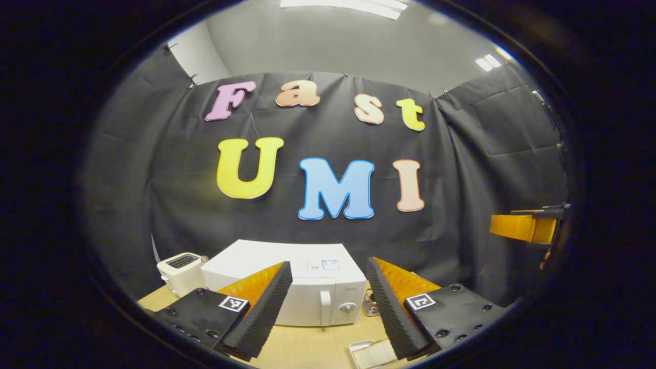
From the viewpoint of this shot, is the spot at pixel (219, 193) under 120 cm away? Yes
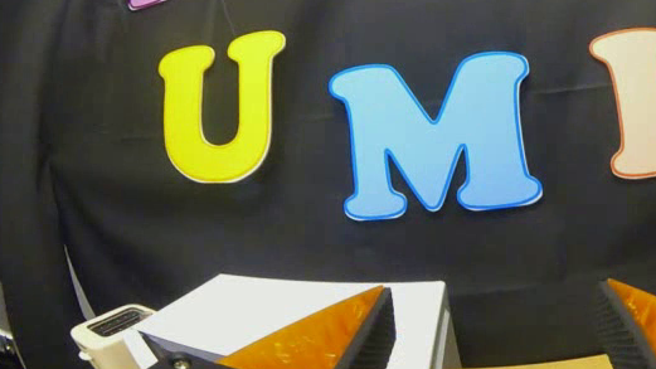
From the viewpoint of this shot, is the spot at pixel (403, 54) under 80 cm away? Yes
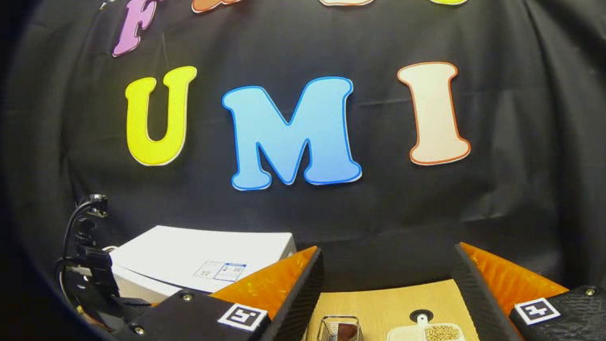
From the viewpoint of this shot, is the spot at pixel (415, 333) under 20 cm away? No
